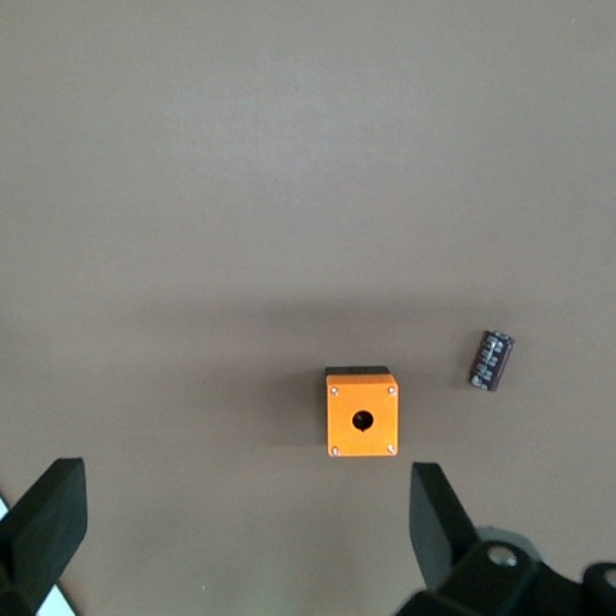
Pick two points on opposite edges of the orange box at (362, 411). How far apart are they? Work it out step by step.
Physical size ≈ 7.2 cm
Edge pixels: (328, 411), (397, 411)
Size in the image = 397 - 328 = 69 px
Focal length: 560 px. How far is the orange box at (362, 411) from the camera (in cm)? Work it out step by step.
Depth = focal length * physical size / size in the image = 560 * 7.2 / 69 = 58.4 cm
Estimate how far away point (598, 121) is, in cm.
59.1
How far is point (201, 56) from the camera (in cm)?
58.4
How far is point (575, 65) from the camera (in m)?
0.583
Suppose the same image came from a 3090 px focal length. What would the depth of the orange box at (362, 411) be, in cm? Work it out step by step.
Depth = focal length * physical size / size in the image = 3090 * 7.2 / 69 = 322.4 cm
